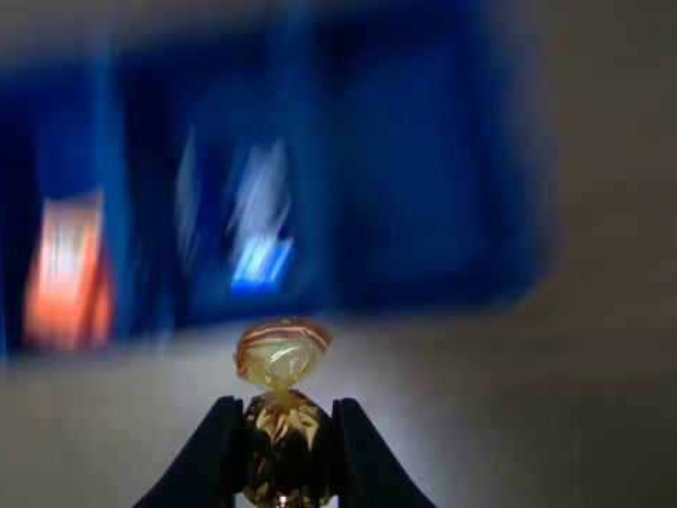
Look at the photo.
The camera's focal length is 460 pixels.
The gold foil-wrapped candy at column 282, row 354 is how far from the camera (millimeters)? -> ~88 millimeters
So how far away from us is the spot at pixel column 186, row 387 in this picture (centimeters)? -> ~28.2 centimeters
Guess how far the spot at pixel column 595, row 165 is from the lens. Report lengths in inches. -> ~11.5 inches
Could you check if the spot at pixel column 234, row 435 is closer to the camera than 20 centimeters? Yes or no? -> yes
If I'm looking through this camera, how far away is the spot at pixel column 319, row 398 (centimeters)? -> ~28.2 centimeters
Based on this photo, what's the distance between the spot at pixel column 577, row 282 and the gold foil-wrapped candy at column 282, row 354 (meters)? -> ~0.250 meters
